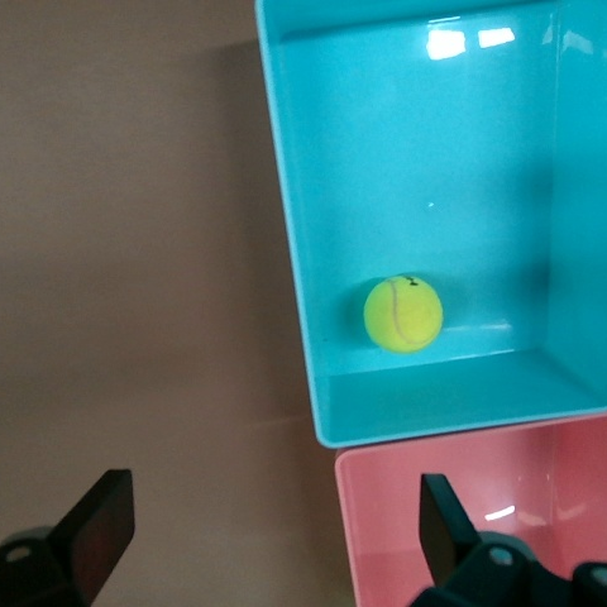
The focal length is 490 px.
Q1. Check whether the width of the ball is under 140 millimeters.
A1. yes

